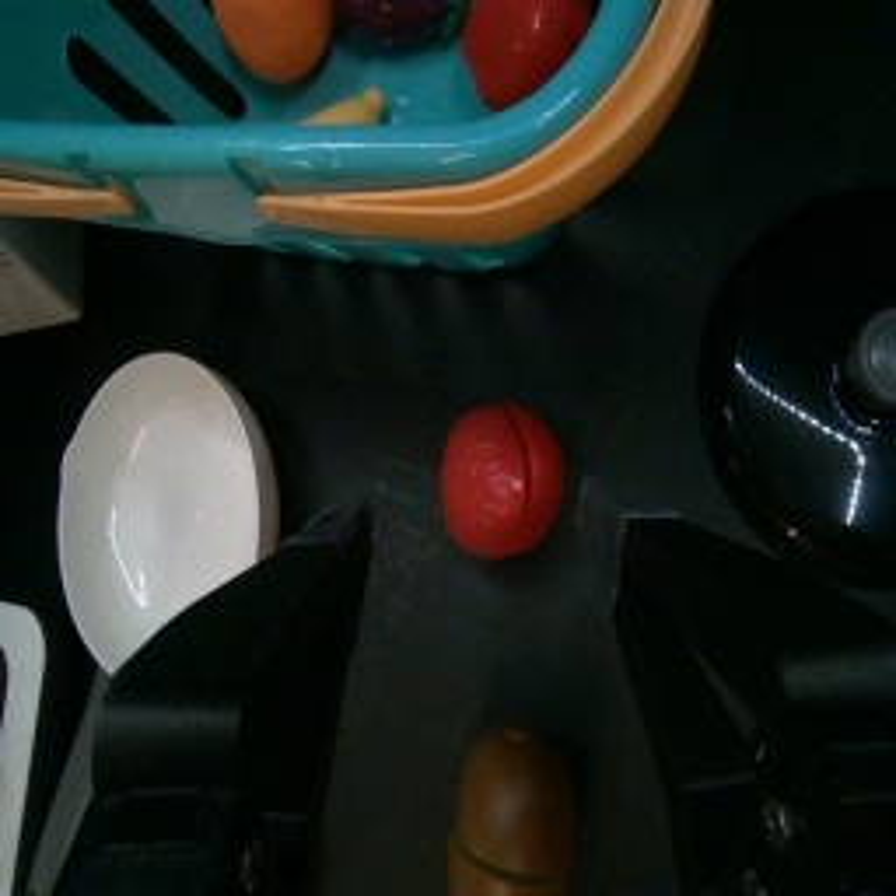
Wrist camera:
width of the red tomato = 44 millimetres.
